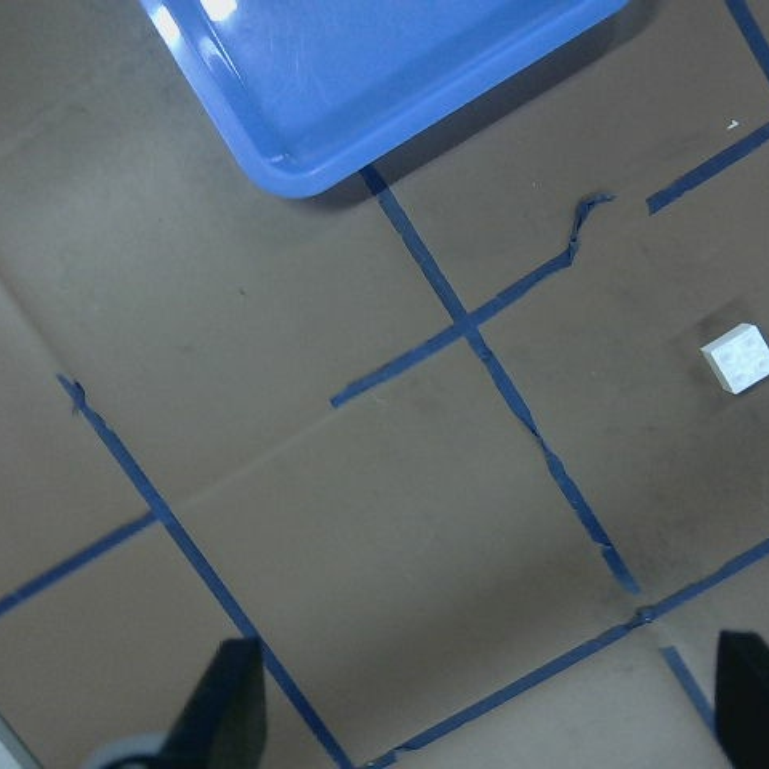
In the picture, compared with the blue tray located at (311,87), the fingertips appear lower.
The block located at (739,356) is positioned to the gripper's right.
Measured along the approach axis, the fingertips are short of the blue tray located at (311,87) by 320mm.
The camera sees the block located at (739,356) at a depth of 461mm.
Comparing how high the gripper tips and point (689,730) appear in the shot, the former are higher.
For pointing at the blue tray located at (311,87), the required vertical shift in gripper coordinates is up.
